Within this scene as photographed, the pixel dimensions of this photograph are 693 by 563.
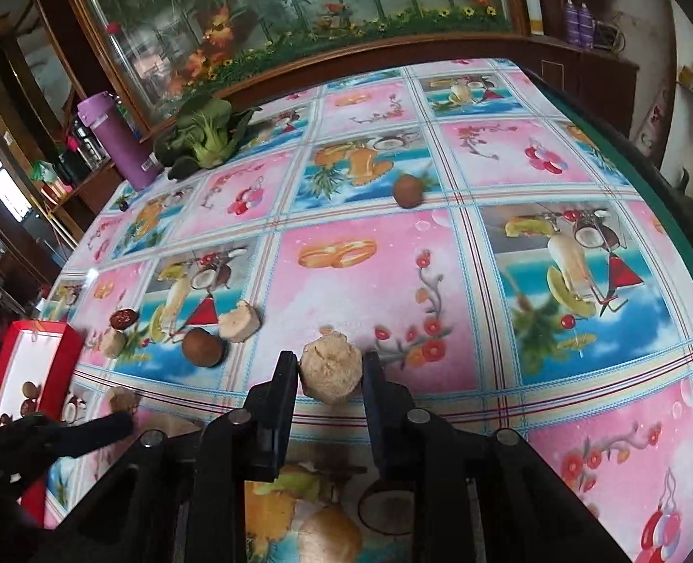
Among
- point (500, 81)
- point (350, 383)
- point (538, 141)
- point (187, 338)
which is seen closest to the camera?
point (350, 383)

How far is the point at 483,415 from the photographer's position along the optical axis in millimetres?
115

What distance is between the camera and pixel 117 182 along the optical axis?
112.1 centimetres

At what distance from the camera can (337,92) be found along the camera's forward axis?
397 mm

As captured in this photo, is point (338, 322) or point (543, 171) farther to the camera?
point (543, 171)

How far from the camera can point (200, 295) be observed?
21.1 cm

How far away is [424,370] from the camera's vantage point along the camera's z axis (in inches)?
5.37

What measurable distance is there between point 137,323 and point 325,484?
0.208 meters

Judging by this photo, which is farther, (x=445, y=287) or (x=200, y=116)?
(x=200, y=116)

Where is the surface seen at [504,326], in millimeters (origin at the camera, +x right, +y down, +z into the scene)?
(82, 23, 138)

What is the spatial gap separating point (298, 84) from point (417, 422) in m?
1.236

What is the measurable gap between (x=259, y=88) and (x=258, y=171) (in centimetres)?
97.0

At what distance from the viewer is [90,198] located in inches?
46.26

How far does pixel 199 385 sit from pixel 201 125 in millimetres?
335

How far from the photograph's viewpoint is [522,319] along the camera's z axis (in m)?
0.137

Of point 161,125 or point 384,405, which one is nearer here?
point 384,405

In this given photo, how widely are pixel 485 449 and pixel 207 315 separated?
19.0 centimetres

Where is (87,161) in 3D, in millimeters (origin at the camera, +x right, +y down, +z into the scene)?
(-1493, -708, 1136)

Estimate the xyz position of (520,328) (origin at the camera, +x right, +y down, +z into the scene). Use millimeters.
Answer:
(90, 24, 134)

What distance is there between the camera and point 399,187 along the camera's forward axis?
0.197 metres

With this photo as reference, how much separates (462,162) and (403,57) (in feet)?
3.276

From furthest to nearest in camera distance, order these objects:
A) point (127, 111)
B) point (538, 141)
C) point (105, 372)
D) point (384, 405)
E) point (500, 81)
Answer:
point (127, 111) → point (500, 81) → point (538, 141) → point (105, 372) → point (384, 405)

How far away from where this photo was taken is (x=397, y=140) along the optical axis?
0.279 meters
